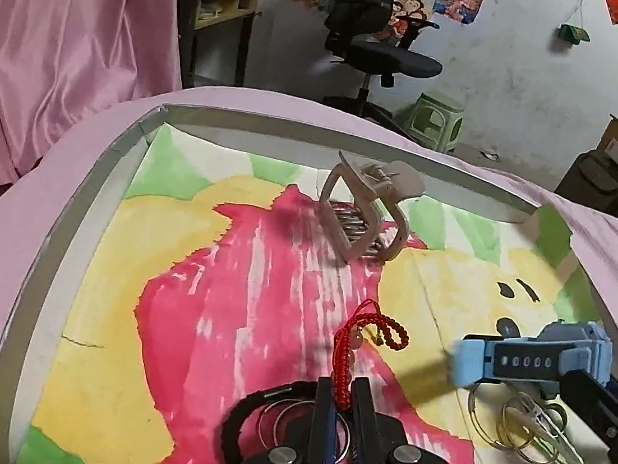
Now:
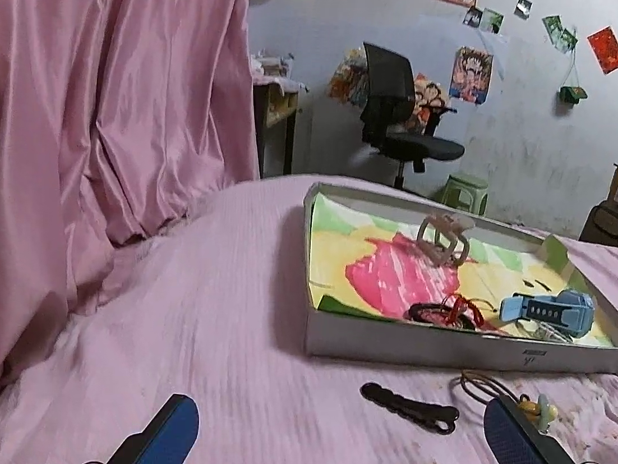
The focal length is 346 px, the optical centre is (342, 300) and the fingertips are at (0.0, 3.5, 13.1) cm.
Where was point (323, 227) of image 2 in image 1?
[147, 187]
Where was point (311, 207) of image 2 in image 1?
[143, 149]
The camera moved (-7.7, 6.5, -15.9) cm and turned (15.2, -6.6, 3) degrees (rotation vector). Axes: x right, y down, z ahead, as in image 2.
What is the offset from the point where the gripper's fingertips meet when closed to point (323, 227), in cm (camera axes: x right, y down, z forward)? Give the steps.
Match in image 1: (147, 187)
Lens distortion: too large to triangulate
Estimated depth ≈ 35.8 cm
Right of the camera = (x − centre x) × depth ÷ focal length = (323 − 342) × 35.8 ÷ 346 = -2.0 cm
Down from the camera = (y − centre y) × depth ÷ focal length = (227 − 300) × 35.8 ÷ 346 = -7.6 cm
From the fingertips = (right, down, depth) − fingertips = (-2.0, -7.6, 35.8) − (0.0, 3.5, 13.1) = (-2.0, -11.1, 22.7) cm
Between the fingers? no
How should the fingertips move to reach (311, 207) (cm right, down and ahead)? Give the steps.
Match in image 1: (143, 149)
Lens distortion: too large to triangulate
Estimated depth ≈ 35.0 cm
Right of the camera ≈ -3.2 cm
Down from the camera ≈ -9.7 cm
From the fingertips = (right, down, depth) − fingertips = (-3.2, -9.7, 35.0) − (0.0, 3.5, 13.1) = (-3.2, -13.2, 21.9) cm
Between the fingers? no
